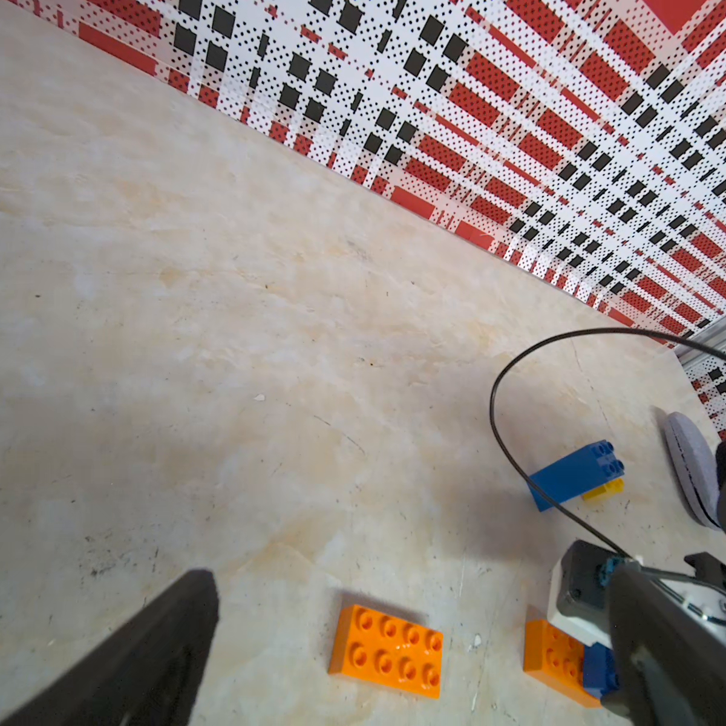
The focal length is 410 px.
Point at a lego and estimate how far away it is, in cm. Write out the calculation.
Pixel: (388, 651)
Edge pixels: (335, 637), (441, 663)
Apparent size = sqrt((441 - 335)^2 + (663 - 637)^2) = 109 px
Actual size ≈ 6.6 cm
Distance = focal length * actual size / apparent size = 410 * 6.6 / 109 = 24.8 cm
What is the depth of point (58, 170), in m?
0.299
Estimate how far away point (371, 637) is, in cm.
23.1
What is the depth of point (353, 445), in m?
0.313
